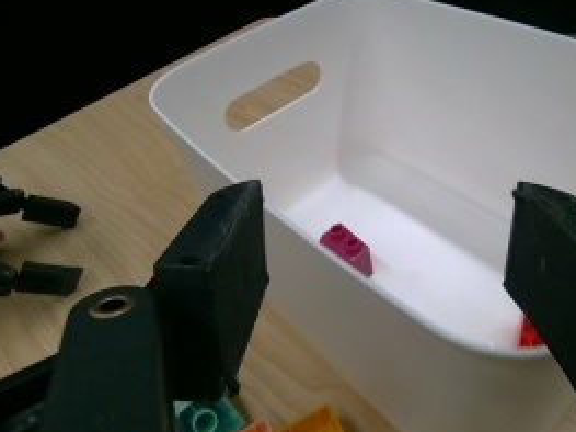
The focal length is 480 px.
Assess if the point at [209, 351] is at a larger distance from the camera than the point at [507, 299]. (Y/N)
=> N
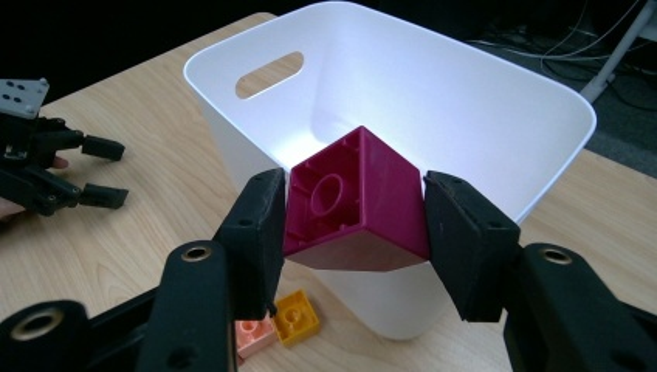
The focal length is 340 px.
Assess if the point at [443, 27] is at a larger distance from the camera than the yellow brick near [296, 316]. (Y/N)
=> Y
